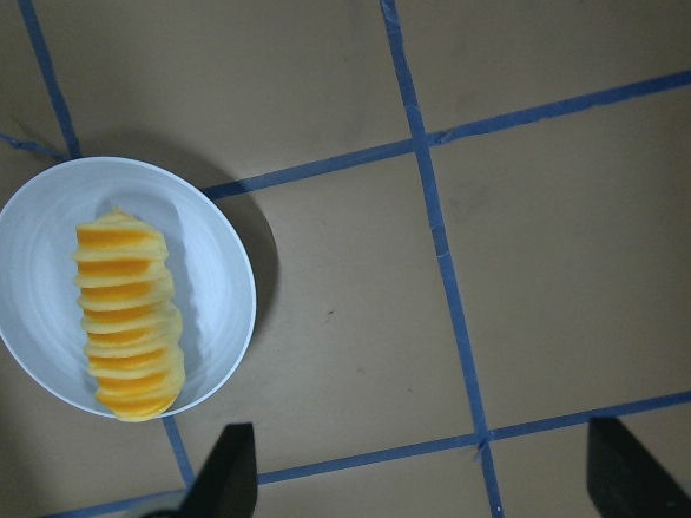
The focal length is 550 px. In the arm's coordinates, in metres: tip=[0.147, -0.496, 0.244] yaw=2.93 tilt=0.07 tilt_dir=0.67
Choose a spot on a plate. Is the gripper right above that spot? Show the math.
Plate: at (40, 329)
Where the gripper would land: (408, 257)
Gap right in the picture: about -0.285 m
Gap up in the picture: about -0.051 m
Picture right, in the arm's axes = (cos(yaw), sin(yaw)) = (cos(2.93), sin(2.93)) = (-0.978, 0.210)
Picture up, in the arm's axes = (-sin(yaw), cos(yaw)) = (-0.210, -0.978)
Move = gap right * picture right + gap up * picture up = -0.285 * (-0.978, 0.210) + (-0.051) * (-0.210, -0.978) = (0.289, -0.010) m
Target = tip + move = (0.147, -0.496) + (0.289, -0.010) = (0.436, -0.506) m
Length of the move = sqrt(0.289^2 + (-0.010)^2) = 0.289 m
Lined up (within 0.02 m)? 0.289 >= 0.02, so no
